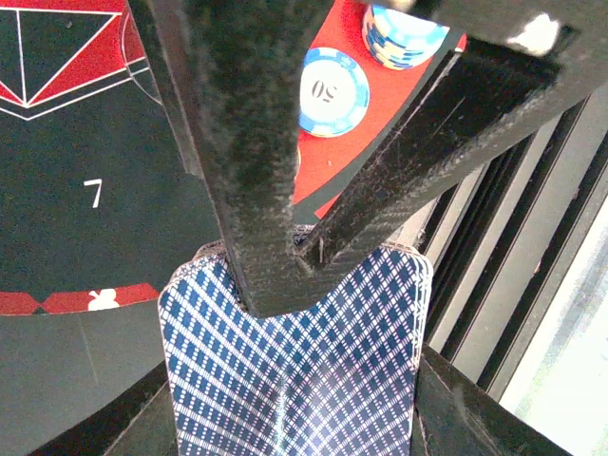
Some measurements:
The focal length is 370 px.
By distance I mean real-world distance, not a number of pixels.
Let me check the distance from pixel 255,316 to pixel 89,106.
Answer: 15.4 cm
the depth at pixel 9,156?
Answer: 17.3 cm
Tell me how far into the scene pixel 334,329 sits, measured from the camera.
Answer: 8.1 cm
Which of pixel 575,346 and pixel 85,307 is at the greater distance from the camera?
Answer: Pixel 575,346
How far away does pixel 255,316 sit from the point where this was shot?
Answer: 7.6 cm
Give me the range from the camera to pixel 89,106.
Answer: 17.4 cm
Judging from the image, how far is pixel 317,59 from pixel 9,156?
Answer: 15.1 cm
